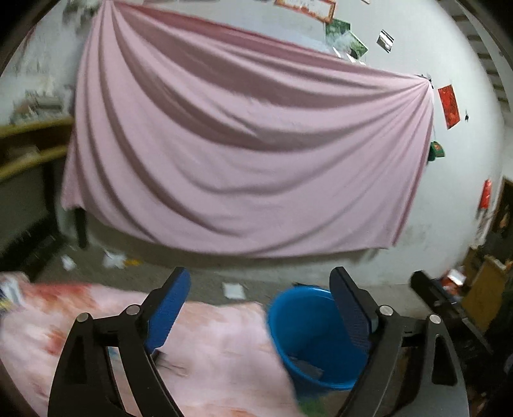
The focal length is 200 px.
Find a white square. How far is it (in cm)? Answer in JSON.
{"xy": [233, 289], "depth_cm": 97.3}
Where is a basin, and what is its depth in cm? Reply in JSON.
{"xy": [301, 333], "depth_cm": 47.2}
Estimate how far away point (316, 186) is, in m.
0.842
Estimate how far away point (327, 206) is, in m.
0.859
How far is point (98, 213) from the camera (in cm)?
66.8
